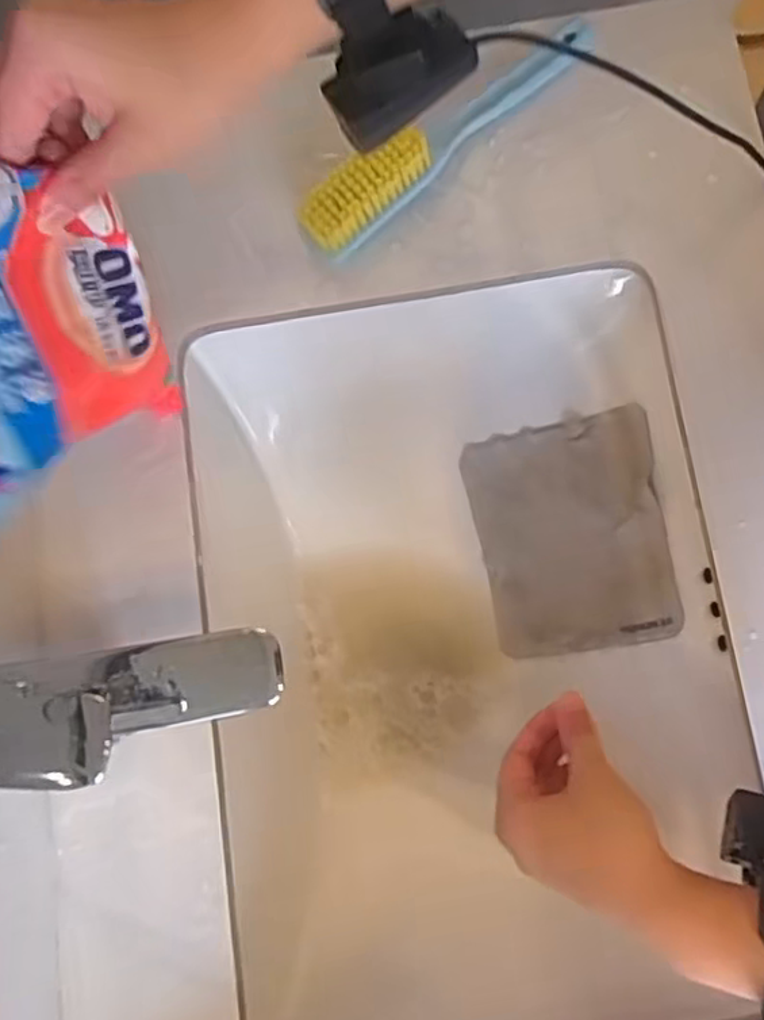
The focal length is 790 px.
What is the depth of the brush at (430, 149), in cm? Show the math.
Edges: (312, 246), (546, 48)
True size parallel to the image plane ~ 19.5 cm
Size in pixels = sqrt((546 - 312)**2 + (246 - 48)**2) = 307 px
Depth = focal length * true size / size in pixels = 790 * 19.5 / 307 = 50.2 cm
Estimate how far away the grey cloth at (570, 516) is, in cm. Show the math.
Edges: (565, 414), (608, 648)
True size parallel to the image plane ~ 17.1 cm
Size in pixels = sqrt((608 - 565)**2 + (648 - 414)**2) = 238 px
Depth = focal length * true size / size in pixels = 790 * 17.1 / 238 = 56.8 cm
